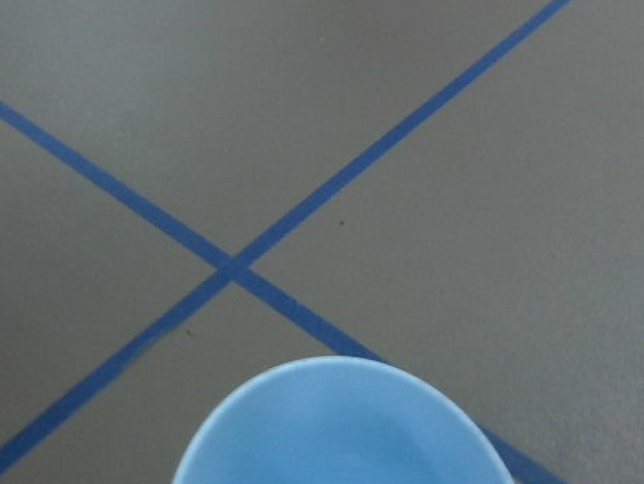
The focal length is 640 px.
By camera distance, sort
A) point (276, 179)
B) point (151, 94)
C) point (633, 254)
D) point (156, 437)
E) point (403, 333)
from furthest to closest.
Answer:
point (151, 94), point (276, 179), point (633, 254), point (403, 333), point (156, 437)

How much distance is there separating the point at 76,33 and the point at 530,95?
0.311 metres

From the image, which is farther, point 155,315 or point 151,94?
point 151,94

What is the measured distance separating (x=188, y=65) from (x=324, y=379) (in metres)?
0.311

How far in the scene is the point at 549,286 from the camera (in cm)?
29.1

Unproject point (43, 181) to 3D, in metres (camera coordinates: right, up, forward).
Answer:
(-0.152, 0.033, 0.338)

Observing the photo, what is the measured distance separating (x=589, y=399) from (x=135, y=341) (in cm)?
18.5

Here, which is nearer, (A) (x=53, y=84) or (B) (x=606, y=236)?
(B) (x=606, y=236)

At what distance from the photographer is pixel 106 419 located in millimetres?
242

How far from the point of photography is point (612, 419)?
24.7 cm

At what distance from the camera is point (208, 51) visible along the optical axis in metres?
0.429

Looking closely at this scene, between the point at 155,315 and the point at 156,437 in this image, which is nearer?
the point at 156,437

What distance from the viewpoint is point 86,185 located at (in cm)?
33.7

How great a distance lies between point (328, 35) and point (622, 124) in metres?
0.195

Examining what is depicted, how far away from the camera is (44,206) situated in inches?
12.79

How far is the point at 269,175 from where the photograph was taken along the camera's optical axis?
0.342 metres

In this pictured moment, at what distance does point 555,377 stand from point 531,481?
0.154ft

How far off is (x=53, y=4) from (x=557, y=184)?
1.265ft

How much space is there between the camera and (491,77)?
0.406 meters

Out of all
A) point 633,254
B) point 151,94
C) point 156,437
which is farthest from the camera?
point 151,94

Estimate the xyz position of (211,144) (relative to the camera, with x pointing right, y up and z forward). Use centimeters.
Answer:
(-6.3, 5.6, 36.1)

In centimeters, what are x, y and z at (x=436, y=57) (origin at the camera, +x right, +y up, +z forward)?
(7.4, 12.0, 42.2)

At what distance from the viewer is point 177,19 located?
0.458 metres
